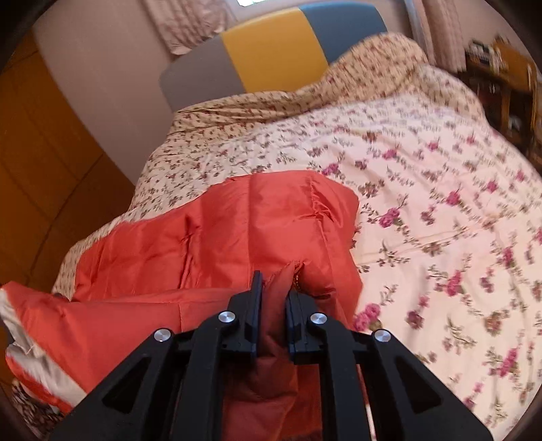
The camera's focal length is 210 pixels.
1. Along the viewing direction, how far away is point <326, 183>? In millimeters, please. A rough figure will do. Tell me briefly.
The image puts point <326, 183> at a depth of 209 mm.
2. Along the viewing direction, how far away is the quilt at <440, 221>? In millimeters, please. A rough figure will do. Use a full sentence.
The image puts the quilt at <440, 221> at a depth of 178 mm.
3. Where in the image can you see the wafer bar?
The camera can't see the wafer bar from here.
